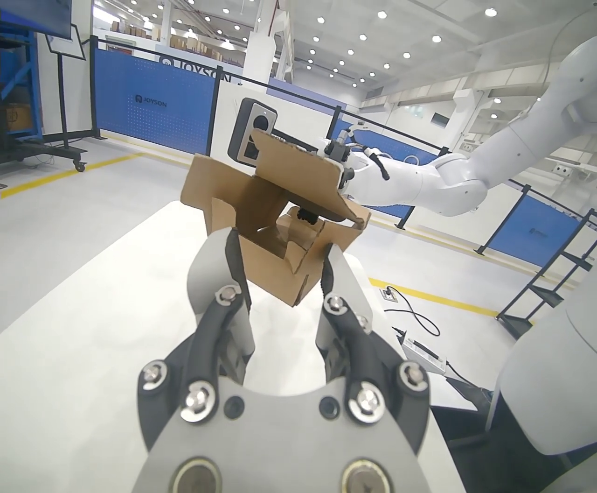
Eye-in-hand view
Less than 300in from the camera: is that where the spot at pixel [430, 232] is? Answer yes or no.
yes

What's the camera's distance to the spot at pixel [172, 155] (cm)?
302.8

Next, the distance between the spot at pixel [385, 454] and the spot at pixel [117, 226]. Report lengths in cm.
183.5

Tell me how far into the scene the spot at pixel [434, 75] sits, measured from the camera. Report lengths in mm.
4439

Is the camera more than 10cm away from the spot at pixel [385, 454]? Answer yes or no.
no

